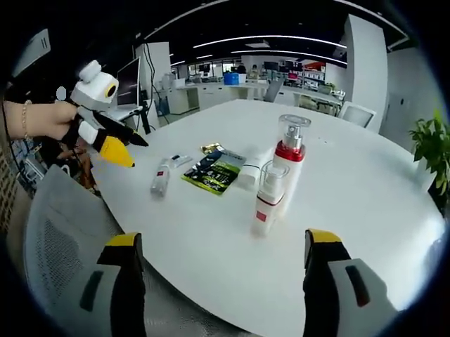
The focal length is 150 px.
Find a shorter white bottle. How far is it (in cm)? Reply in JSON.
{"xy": [272, 180], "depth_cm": 15.0}
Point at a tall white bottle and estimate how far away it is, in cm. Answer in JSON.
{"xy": [290, 154], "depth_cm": 16.6}
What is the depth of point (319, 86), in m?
3.034
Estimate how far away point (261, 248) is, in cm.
19.2
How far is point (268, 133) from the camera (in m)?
0.528
